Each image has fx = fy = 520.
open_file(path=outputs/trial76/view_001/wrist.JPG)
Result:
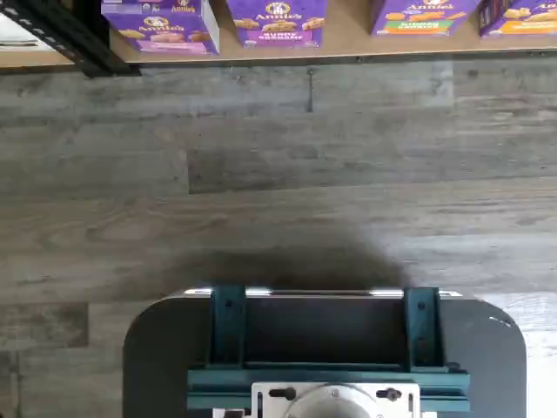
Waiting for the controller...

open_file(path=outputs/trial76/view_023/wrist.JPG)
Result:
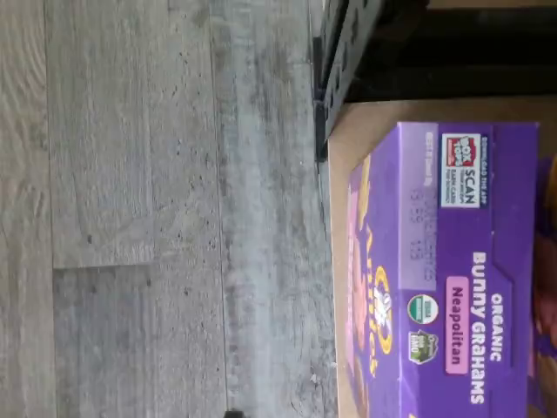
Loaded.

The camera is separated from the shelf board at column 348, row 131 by 37.8 cm.
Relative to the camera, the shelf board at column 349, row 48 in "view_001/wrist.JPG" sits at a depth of 91.8 cm.
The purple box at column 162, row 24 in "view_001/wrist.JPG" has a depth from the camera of 76.5 cm.
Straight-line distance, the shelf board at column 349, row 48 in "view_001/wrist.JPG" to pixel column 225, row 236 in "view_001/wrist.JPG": 40.5 cm.
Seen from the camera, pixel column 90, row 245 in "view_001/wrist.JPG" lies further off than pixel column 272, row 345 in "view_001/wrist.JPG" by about 34.5 cm.
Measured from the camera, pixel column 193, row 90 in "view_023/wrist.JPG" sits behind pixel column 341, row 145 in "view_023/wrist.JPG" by 7.6 cm.
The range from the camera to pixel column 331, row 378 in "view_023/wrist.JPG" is 44.4 cm.
